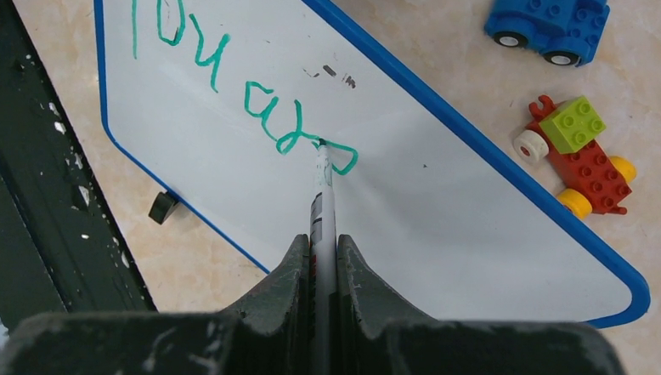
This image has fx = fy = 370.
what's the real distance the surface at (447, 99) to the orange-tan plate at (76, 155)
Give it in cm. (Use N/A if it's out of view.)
N/A
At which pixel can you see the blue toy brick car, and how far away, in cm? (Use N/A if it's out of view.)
(547, 19), 28.4 centimeters
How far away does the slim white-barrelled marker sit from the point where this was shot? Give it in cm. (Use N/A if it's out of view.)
About 14.8 centimeters.
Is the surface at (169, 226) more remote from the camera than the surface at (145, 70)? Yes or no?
Yes.
